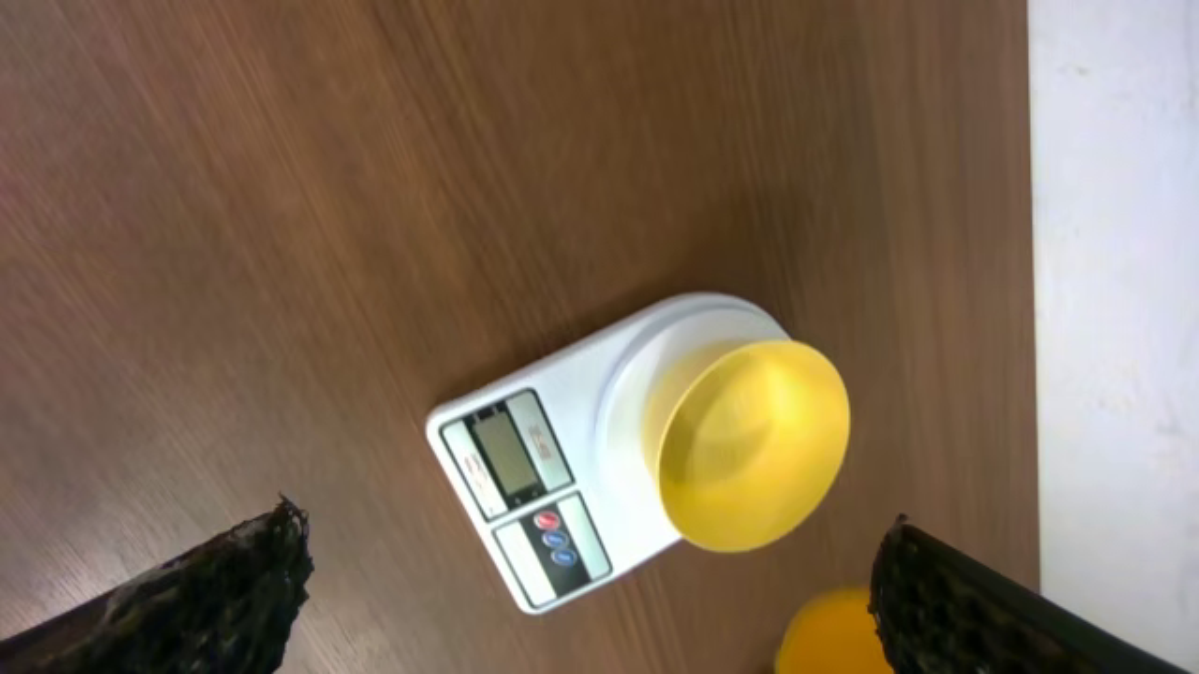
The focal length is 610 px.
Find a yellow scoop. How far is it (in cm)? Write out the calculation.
Position in the image: (746, 414)
Edge pixels: (745, 345), (745, 549)
Apparent span = 549 - 345 = 204 px
Actual span ≈ 11.4 cm
Depth = focal length · actual span / apparent span = 610 · 11.4 / 204 = 34.1 cm
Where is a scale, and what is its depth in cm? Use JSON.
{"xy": [534, 440], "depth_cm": 34.0}
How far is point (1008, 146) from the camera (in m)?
0.451
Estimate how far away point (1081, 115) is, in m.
0.422
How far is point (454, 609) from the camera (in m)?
0.374
